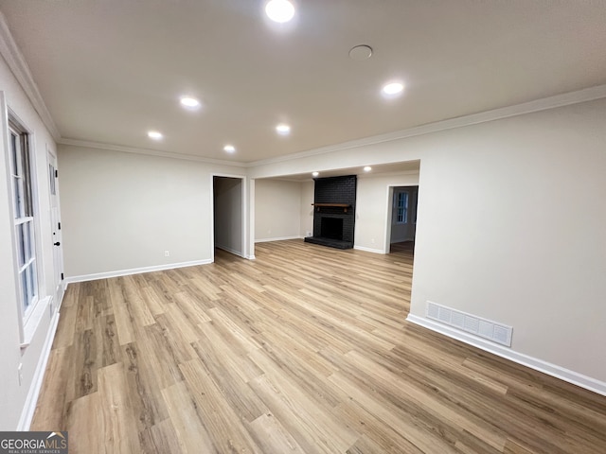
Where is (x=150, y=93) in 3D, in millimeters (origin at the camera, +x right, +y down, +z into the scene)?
(-1343, -1177, 2092)

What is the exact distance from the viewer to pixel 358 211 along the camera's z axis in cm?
763

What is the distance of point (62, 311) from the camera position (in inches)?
121

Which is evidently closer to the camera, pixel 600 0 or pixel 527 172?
pixel 600 0

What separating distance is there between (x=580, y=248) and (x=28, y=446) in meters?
4.05

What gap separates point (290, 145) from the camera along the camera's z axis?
3.90 m

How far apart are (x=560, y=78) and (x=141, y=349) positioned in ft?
13.7

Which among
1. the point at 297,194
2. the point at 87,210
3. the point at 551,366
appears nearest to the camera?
the point at 551,366

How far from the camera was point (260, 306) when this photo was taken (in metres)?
3.36

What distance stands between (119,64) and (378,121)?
7.78ft

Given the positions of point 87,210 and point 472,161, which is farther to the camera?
point 87,210

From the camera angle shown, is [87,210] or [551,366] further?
[87,210]

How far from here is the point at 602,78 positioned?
1.71 meters

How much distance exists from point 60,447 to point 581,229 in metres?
4.00

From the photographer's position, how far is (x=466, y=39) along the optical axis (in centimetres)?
133

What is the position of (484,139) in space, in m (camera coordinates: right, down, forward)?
(1.85, -0.89, 2.43)

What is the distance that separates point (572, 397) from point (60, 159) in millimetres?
6810

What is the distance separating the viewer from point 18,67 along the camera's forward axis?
64.2 inches

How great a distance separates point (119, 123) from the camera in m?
2.98

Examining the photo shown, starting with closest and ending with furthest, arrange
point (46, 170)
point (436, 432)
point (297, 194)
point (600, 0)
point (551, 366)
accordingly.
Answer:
1. point (600, 0)
2. point (436, 432)
3. point (551, 366)
4. point (46, 170)
5. point (297, 194)

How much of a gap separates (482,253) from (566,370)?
44.8 inches

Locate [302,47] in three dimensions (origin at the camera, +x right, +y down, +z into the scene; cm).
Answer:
(0, -107, 142)

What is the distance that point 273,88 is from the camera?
195cm
